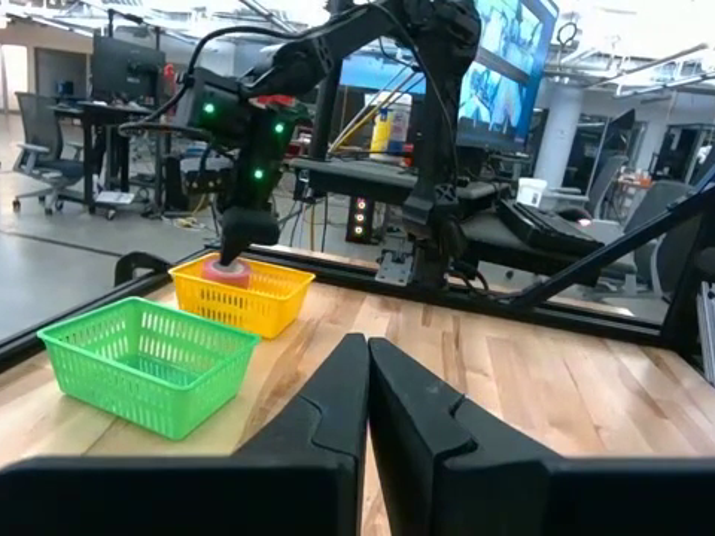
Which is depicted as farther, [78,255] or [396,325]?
[78,255]

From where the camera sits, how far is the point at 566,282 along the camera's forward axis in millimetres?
839

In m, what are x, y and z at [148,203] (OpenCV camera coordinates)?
(-1.874, -0.580, 4.192)

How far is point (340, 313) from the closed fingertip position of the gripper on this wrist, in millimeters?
628

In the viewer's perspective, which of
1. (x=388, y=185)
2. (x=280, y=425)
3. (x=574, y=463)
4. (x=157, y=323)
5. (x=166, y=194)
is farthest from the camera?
(x=166, y=194)

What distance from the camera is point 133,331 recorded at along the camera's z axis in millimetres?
525

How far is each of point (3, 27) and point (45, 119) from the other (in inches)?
57.87

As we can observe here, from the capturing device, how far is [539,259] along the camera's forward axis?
3.473 feet

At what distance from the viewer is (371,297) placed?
2.728 feet

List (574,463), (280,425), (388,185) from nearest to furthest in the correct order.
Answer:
(574,463) → (280,425) → (388,185)

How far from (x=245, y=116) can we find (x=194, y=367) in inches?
10.94

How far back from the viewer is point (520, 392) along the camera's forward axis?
59.4cm

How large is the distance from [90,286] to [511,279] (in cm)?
237.9

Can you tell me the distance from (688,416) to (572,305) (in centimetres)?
30.1

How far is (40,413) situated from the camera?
1.320ft

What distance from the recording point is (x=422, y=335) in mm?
707

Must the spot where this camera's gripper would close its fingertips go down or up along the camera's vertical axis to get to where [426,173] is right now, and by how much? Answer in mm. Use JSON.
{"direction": "up", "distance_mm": 160}

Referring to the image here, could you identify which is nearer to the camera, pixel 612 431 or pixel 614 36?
pixel 612 431

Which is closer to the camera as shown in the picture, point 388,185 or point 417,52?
point 417,52

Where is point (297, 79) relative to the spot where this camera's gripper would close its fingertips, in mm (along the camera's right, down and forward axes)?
(-69, -226, 416)

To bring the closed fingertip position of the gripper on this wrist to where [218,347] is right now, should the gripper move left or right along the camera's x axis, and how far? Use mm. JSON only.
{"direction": "left", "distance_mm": 151}

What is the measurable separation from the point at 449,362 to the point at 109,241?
3.30 m

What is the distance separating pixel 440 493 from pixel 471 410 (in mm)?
16

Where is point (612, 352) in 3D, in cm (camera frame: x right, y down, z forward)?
(38.6, 12.8, 75.5)

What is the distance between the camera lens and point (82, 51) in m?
4.35

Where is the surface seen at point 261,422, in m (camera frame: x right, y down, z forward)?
(-0.091, 0.145, 0.447)

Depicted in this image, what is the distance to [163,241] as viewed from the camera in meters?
3.48
